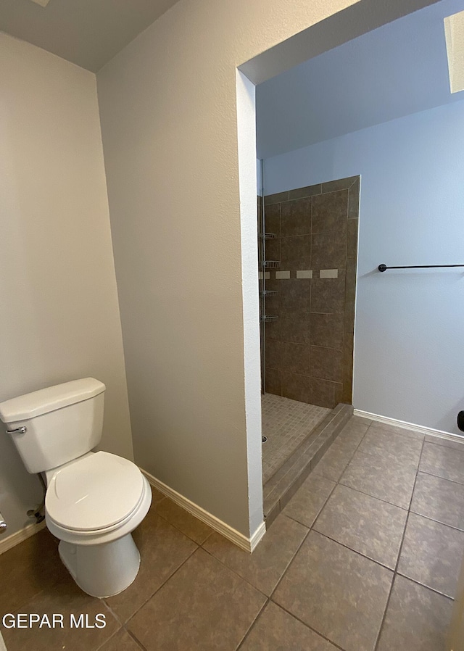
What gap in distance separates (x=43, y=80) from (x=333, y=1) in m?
1.35

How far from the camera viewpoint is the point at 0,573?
1.37 m

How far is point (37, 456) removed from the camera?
1.36m

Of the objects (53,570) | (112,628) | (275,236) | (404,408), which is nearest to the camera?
(112,628)

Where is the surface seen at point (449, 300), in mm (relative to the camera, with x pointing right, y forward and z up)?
(1535, 2102, 177)

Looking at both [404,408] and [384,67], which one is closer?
[384,67]

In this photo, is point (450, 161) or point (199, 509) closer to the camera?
point (199, 509)

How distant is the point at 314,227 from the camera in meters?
2.58

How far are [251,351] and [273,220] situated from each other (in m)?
1.91

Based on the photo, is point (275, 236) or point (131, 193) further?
point (275, 236)

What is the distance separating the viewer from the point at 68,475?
54.1 inches

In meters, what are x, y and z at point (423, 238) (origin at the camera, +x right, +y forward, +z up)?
(1.38, 2.15, 0.63)

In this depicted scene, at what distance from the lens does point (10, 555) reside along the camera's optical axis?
1461 millimetres

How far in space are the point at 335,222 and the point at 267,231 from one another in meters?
0.66

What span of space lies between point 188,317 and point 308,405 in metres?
1.86

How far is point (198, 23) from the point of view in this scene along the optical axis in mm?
1131

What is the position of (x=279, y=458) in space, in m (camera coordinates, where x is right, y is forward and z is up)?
(0.32, 2.00, -0.90)

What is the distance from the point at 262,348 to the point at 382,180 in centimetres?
177

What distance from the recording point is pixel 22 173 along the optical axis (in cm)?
141

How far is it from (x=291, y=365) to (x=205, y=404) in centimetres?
162

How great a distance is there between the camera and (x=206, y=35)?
1116mm

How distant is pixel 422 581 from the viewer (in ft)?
4.15

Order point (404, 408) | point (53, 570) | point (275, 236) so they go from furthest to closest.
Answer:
point (275, 236) → point (404, 408) → point (53, 570)
